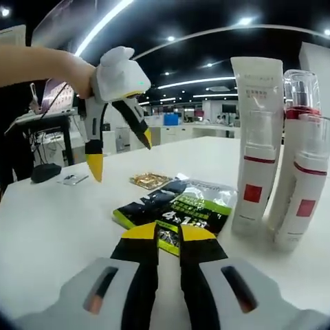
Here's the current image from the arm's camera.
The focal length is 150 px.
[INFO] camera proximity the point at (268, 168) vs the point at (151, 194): The point at (268, 168).
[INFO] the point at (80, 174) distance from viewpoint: 30.5 centimeters.
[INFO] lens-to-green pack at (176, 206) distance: 18.4 centimeters.
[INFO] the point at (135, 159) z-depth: 42.2 centimeters.
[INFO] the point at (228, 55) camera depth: 265.0 centimeters.
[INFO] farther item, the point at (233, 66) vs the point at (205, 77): The point at (205, 77).
